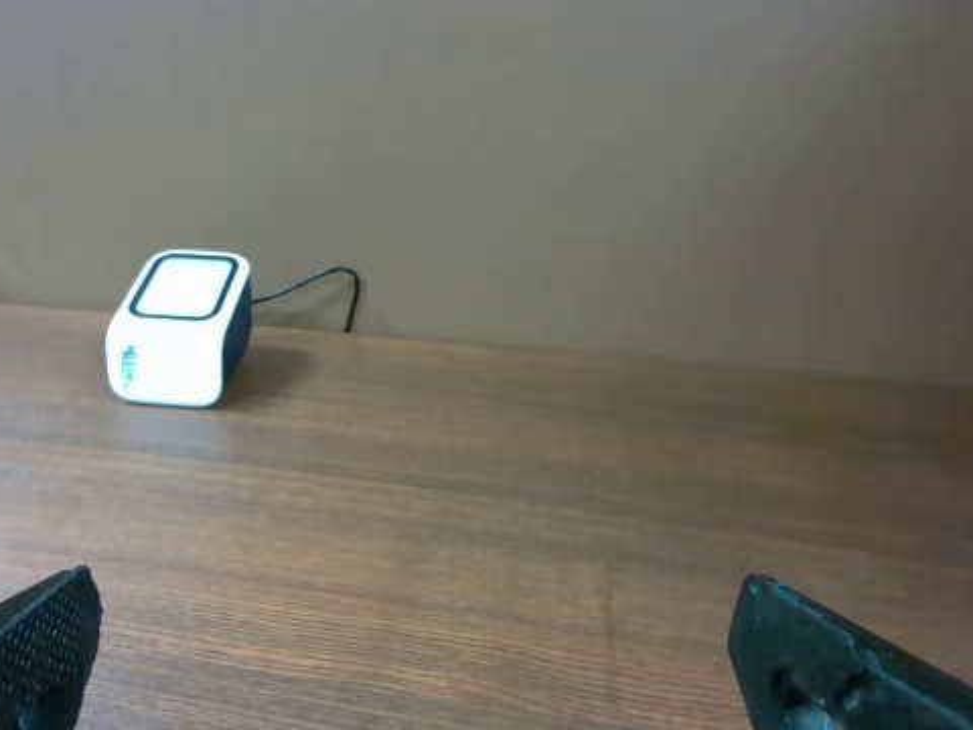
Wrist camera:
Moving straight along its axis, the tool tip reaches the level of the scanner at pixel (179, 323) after 15 inches.
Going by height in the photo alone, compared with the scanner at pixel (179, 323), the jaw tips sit lower.
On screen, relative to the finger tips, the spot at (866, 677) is lower.
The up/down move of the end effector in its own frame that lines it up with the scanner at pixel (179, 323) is 4 inches down.
